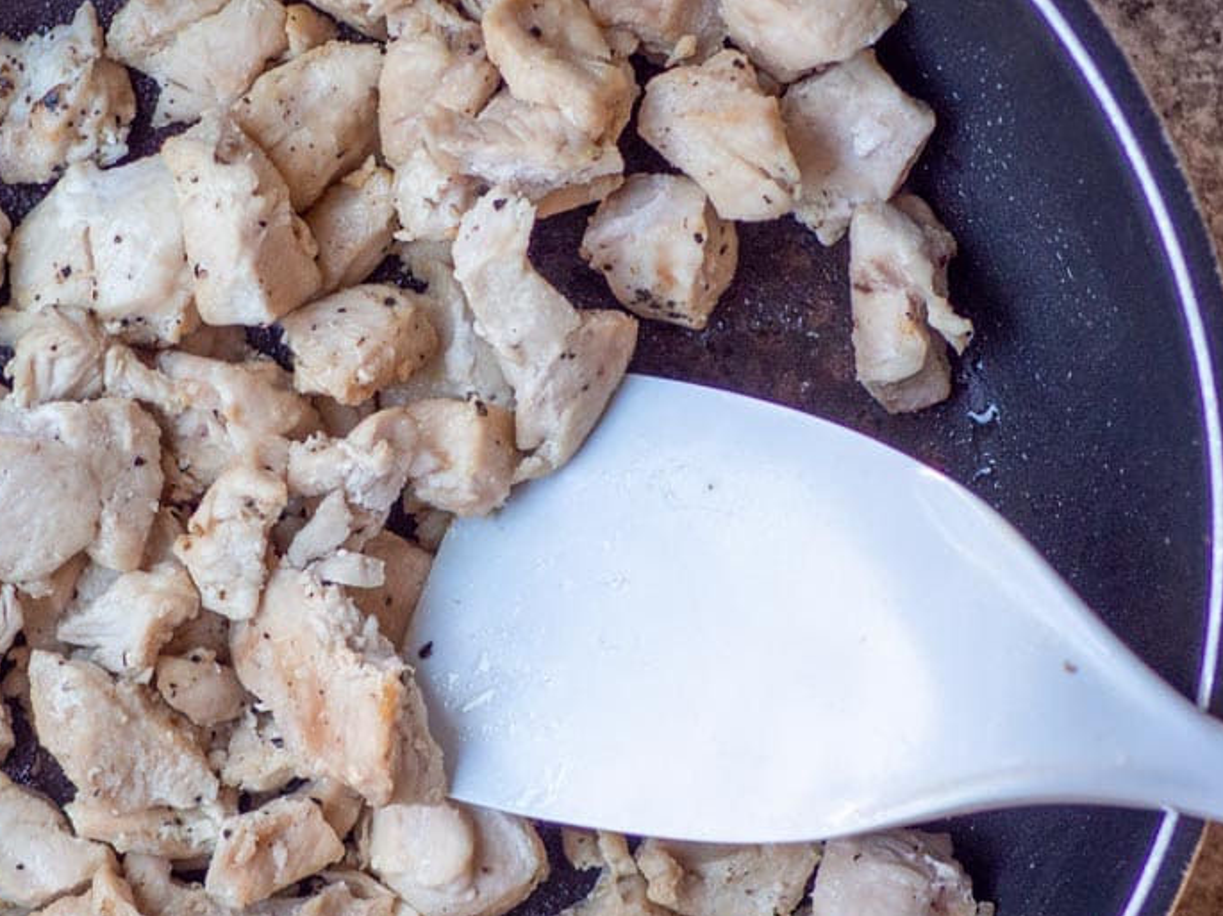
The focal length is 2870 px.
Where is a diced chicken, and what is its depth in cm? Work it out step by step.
Location: (336, 691)
Opposite edges: (261, 595), (424, 799)
Size in the image = sqrt((424 - 261)^2 + (799 - 595)^2) = 261 px
Real size ≈ 4.1 cm
Distance = focal length * real size / size in the image = 2870 * 4.1 / 261 = 45.1 cm
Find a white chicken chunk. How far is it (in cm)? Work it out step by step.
Location: (902, 302)
Opposite edges: (893, 200), (911, 409)
Size in the image = sqrt((911 - 893)^2 + (409 - 200)^2) = 210 px
Real size ≈ 3.4 cm
Distance = focal length * real size / size in the image = 2870 * 3.4 / 210 = 46.5 cm
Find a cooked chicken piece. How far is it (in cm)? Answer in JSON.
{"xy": [22, 468], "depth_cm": 45.1}
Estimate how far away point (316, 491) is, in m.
0.458
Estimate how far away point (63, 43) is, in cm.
47.9
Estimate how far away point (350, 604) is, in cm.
45.4
